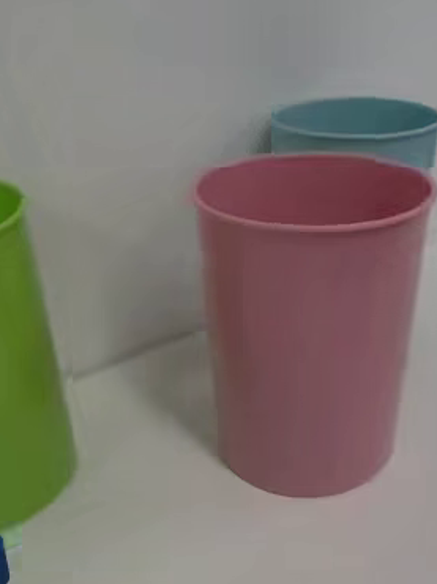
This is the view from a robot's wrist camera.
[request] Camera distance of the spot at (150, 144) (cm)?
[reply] 60.1 cm
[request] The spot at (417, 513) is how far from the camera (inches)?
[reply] 17.6 in
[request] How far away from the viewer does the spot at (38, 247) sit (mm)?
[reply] 576 mm
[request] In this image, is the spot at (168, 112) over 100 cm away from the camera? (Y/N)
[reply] N
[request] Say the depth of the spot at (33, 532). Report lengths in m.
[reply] 0.465 m
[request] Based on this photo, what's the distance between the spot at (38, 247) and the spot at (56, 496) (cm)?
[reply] 22.3 cm
